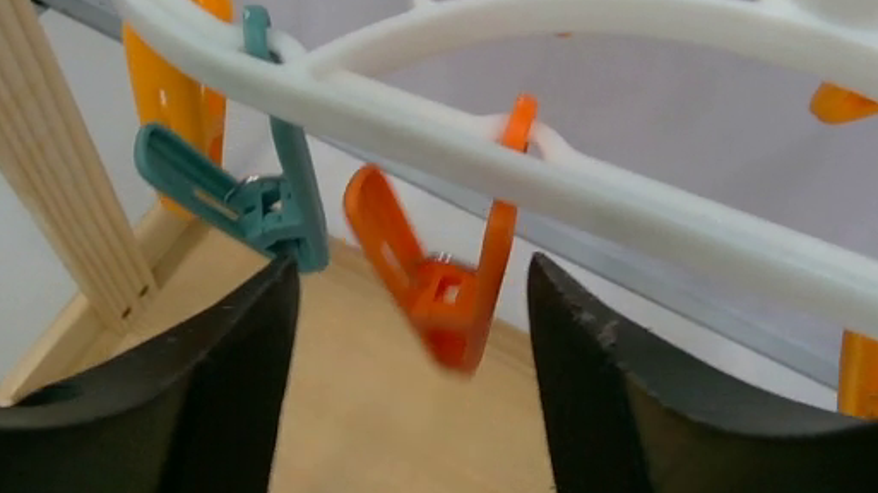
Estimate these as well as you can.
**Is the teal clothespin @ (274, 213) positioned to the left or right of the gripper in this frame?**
Left.

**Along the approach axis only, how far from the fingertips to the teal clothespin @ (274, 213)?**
0.9 centimeters more.

